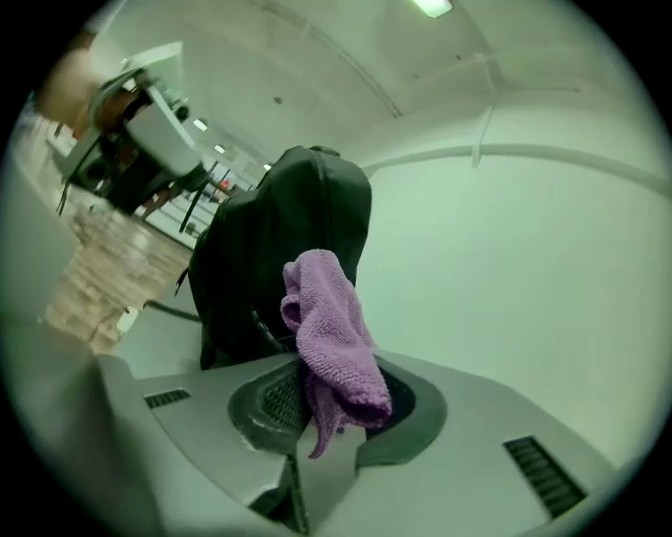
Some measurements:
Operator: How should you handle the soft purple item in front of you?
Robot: Pinch a raised fold of the fabric firmly and lift it slowly so it doesn't slip or snag.
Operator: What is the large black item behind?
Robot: The black bag is behind the purple cloth.
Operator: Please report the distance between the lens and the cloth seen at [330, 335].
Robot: 7.7 centimeters
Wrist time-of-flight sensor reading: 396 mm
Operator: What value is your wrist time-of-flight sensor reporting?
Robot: It is reporting 396 mm.
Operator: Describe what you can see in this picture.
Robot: A wide-angle view shows a crumpled purple cloth at the gripper, with a black bag behind it, a pale wall to the right and a room with a wood-look floor to the left.
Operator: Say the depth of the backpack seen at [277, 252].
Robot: 17.1 centimeters
